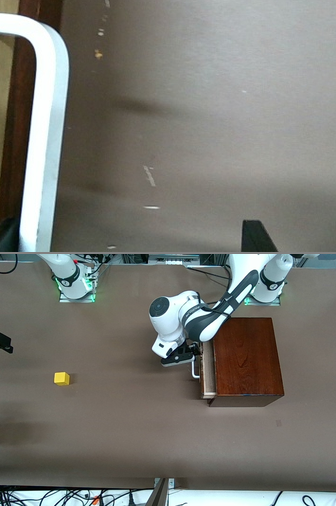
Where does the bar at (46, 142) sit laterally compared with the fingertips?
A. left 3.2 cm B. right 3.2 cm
A

